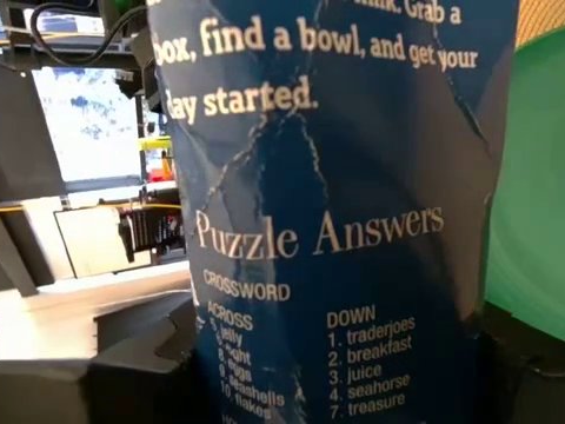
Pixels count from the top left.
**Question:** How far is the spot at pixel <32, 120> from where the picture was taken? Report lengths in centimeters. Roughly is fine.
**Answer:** Approximately 298 cm.

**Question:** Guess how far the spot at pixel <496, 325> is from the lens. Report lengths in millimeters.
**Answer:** The camera is 69 mm from the spot at pixel <496, 325>.

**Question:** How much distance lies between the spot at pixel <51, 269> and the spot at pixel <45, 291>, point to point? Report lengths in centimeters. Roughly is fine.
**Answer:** I get 31 cm.

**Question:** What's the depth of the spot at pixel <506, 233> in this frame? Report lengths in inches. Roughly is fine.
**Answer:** 14 in.

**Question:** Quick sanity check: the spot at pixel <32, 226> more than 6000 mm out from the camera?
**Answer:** No.

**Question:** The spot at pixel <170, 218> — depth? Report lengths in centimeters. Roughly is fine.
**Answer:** Depth: 252 cm.

